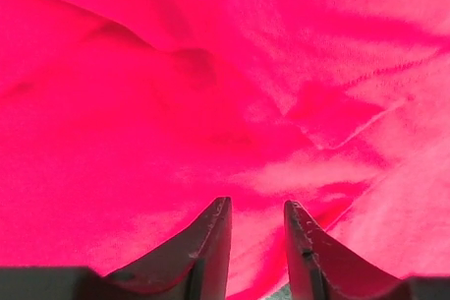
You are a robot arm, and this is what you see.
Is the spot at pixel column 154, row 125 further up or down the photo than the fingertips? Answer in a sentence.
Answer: In the photo, the spot at pixel column 154, row 125 appears further up.
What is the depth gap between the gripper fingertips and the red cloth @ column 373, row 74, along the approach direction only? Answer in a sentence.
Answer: The remaining forward travel before the fingers are even with the red cloth is 0.067 m.
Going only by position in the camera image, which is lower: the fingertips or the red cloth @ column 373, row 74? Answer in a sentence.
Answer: In the camera image, the fingertips appear lower than the red cloth @ column 373, row 74.
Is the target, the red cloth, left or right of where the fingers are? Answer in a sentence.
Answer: Relative to the gripper, the red cloth is on the right.
